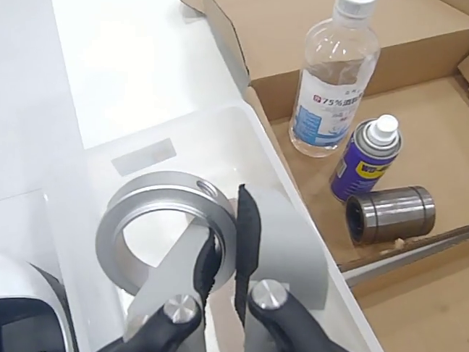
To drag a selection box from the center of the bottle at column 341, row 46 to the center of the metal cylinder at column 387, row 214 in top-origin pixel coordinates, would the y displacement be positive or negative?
Positive.
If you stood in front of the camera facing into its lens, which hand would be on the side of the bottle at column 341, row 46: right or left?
Left.
